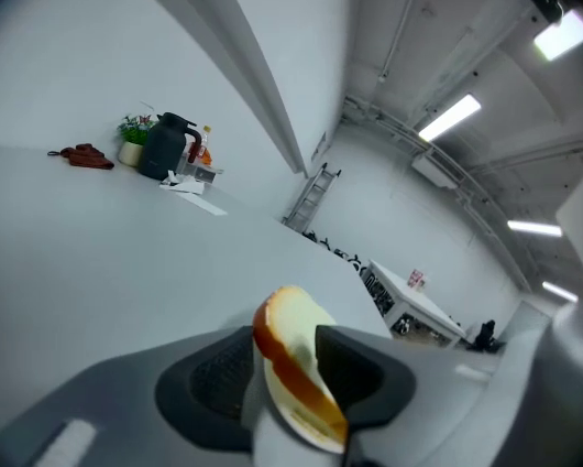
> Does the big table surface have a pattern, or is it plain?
Plain
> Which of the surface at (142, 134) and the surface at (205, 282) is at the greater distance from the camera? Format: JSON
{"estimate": "surface at (142, 134)"}
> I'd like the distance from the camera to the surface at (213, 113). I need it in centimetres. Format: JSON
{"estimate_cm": 73.0}
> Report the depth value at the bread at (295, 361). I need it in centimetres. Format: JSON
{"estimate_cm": 8.0}
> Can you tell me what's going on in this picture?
A black gripper is holding a piece of bread over a pale table in a white room, with a dark jug and a potted plant further back.
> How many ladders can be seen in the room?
One
